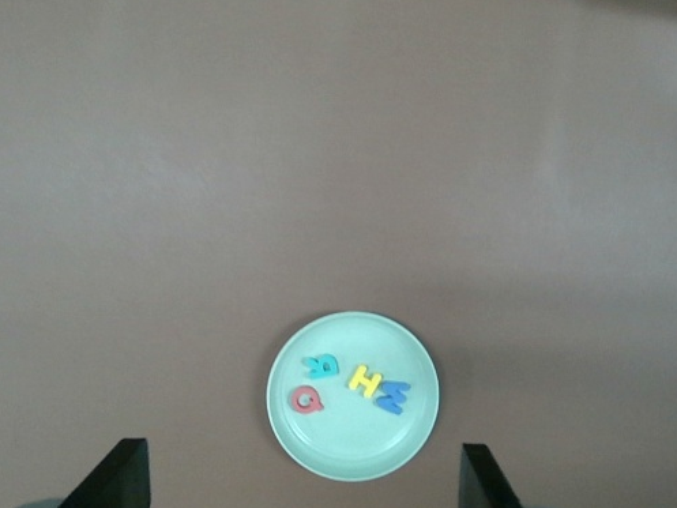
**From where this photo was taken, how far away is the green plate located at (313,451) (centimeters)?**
61.8 centimeters

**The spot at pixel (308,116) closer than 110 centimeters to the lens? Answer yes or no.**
yes

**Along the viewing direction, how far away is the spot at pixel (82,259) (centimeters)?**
60.4 centimeters

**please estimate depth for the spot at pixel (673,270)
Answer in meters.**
0.650 meters

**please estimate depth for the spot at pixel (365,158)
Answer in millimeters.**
621 millimeters

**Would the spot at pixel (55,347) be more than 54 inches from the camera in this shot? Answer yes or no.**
no

